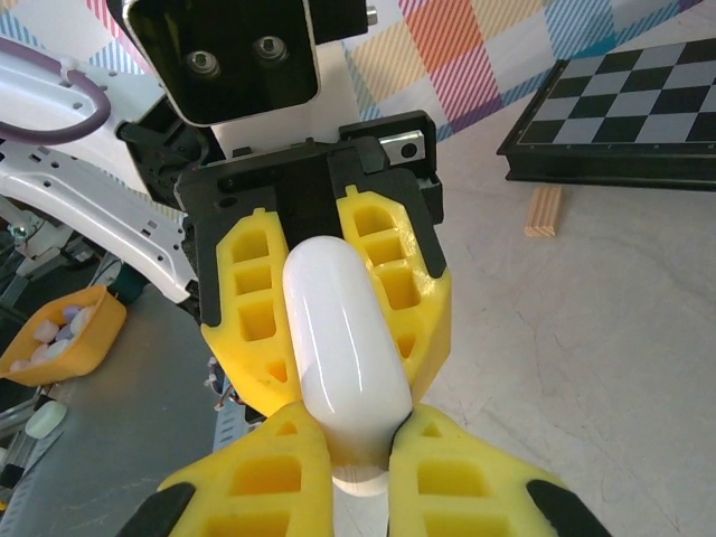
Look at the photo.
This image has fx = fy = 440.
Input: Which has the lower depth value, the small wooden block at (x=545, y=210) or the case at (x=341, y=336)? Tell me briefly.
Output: Should be the case.
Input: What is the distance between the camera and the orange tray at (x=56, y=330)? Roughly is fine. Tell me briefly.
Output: Estimated at 0.83 m.
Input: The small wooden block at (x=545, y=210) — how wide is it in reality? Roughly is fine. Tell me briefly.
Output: Roughly 0.03 m.
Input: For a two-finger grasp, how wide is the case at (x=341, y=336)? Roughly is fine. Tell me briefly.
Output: It measures about 0.02 m.
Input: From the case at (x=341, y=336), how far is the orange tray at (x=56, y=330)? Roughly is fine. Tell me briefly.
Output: 0.94 m
